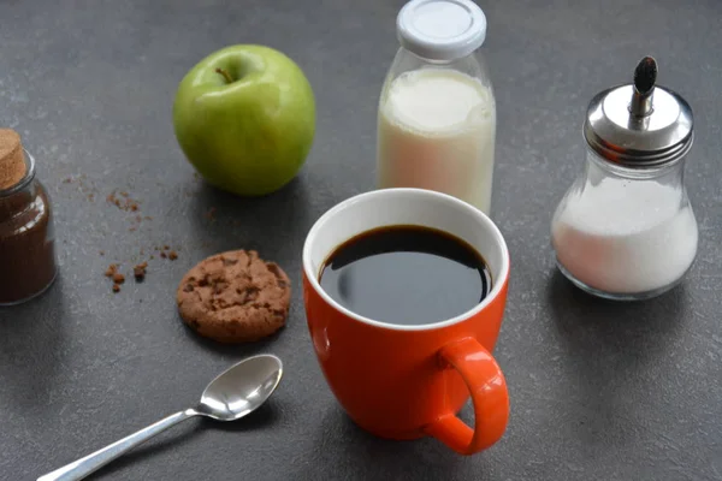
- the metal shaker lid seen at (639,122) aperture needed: 5.1 cm.
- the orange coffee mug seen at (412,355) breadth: 8.8 cm.
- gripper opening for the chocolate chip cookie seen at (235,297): 5.7 cm.
